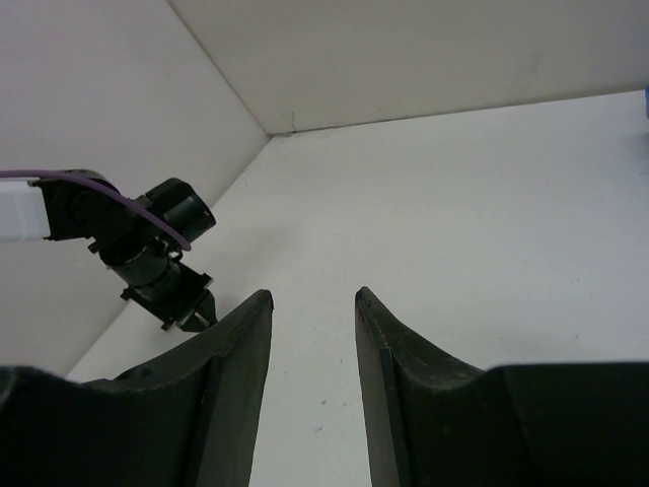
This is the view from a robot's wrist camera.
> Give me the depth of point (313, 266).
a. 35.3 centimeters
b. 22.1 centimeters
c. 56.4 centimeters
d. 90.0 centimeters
c
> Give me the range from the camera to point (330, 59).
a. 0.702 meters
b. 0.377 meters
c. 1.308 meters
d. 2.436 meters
a
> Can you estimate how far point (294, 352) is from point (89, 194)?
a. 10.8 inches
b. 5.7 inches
a
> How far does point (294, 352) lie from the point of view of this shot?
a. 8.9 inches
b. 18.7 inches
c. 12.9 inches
b
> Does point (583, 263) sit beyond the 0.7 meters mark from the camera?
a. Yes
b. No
b
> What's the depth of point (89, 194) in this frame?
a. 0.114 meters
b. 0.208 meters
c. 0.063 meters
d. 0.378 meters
d
